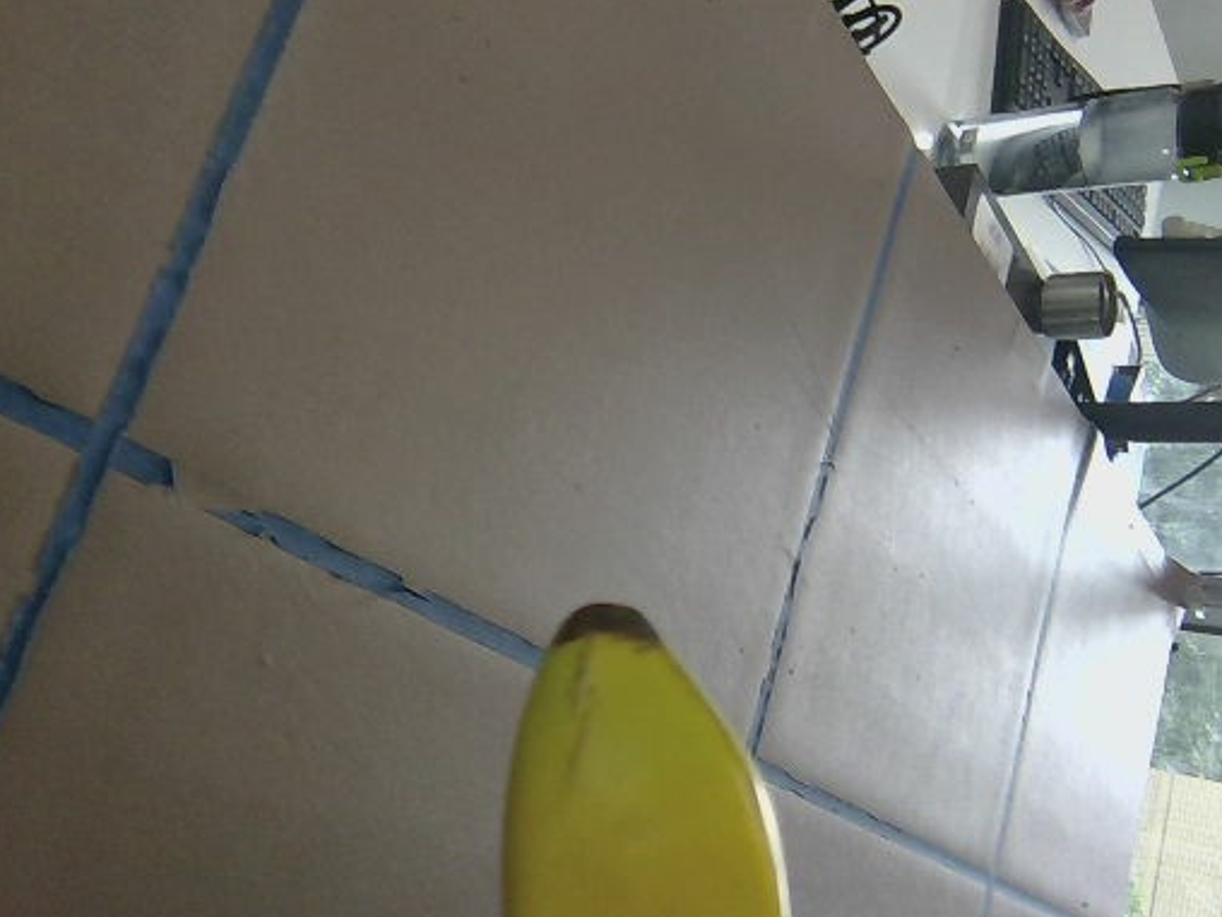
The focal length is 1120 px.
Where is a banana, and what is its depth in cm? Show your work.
Location: (643, 882)
Opposite edges: (505, 843), (776, 833)
Size in pixels = √((776 - 505)² + (843 - 833)²) = 271 px
True size ≈ 3.5 cm
Depth = focal length × true size / size in pixels = 1120 × 3.5 / 271 = 14.5 cm
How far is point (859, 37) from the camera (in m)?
0.71
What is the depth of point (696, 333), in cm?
54.7
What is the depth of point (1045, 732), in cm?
95.6
